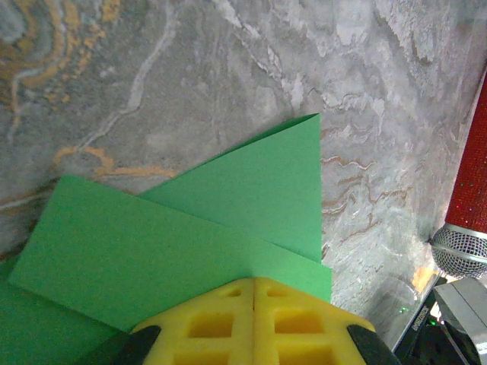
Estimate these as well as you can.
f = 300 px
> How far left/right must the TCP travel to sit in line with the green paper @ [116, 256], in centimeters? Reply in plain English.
The arm's lateral step to align the jaws with the green paper @ [116, 256] is 2.6 centimeters left.
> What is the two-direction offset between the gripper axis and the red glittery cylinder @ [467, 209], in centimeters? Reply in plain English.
To center the red glittery cylinder @ [467, 209] on the tool axis, the gripper moves 19.2 centimeters right and 6.2 centimeters down.
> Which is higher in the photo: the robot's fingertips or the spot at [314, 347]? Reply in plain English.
In the photo, the robot's fingertips appear higher than the spot at [314, 347].
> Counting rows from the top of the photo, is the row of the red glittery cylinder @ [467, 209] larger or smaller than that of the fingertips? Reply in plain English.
The row number is smaller for the red glittery cylinder @ [467, 209].
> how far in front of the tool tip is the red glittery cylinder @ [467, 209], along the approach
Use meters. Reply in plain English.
The approach depth from the fingertips to the red glittery cylinder @ [467, 209] is about 0.159 meters.
